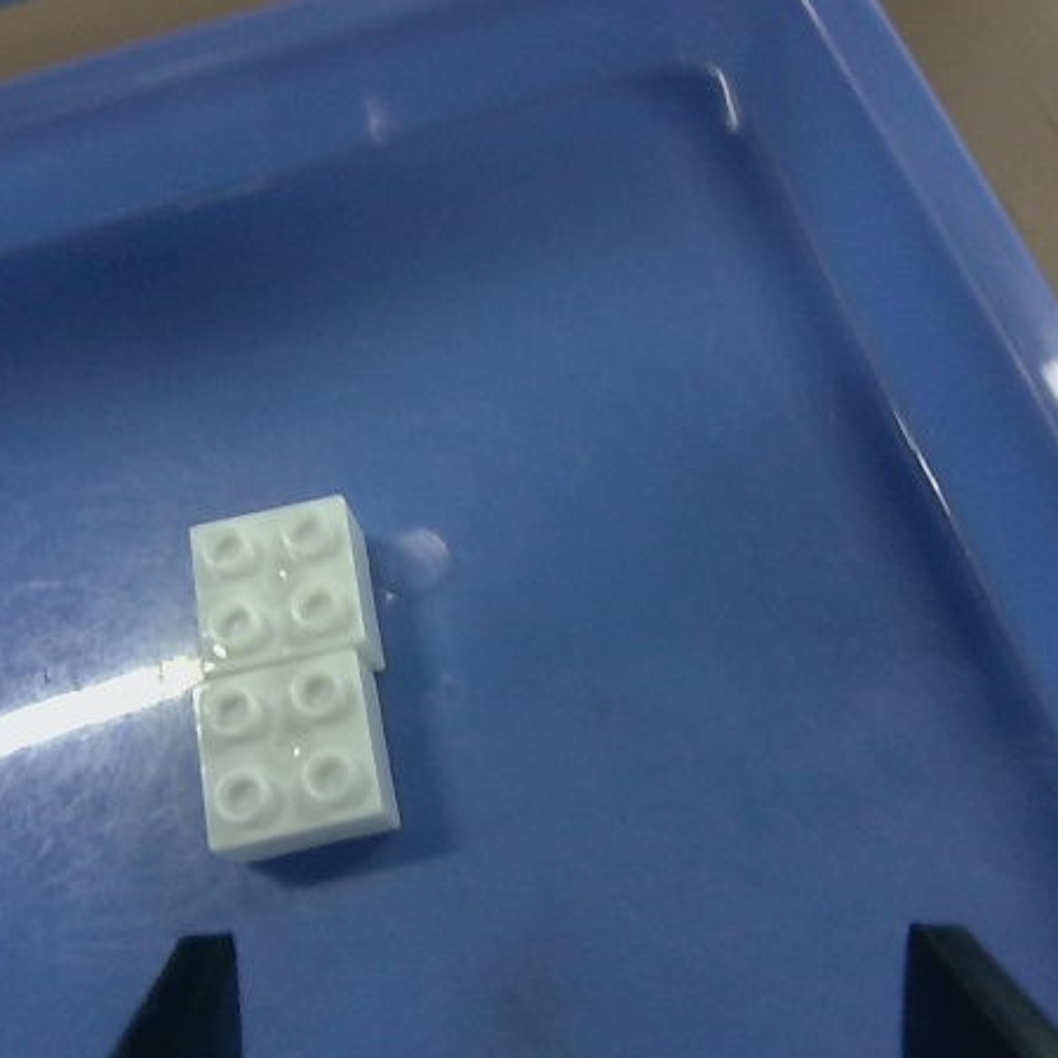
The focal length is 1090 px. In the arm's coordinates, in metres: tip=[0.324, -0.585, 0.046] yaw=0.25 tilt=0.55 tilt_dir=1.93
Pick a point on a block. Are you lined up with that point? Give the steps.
Block: pixel (288, 732)
Spot straight below the gripper: (569, 977)
Gap right in the picture ≈ -0.050 m
Gap up in the picture ≈ 0.044 m
Picture right, in the arm's axes = (cos(yaw), sin(yaw)) = (cos(0.25), sin(0.25)) = (0.969, 0.247)
Picture up, in the arm's axes = (-sin(yaw), cos(yaw)) = (-0.247, 0.969)
Move = gap right × picture right + gap up × picture up = -0.050 × (0.969, 0.247) + 0.044 × (-0.247, 0.969) = (-0.059, 0.030) m
Goal = tip + move = (0.324, -0.585) + (-0.059, 0.030) = (0.265, -0.555) m
Length of the move = √((-0.059)² + 0.030²) = 0.066 m
Lined up (within 0.02 m)? 0.066 ≥ 0.02, so no
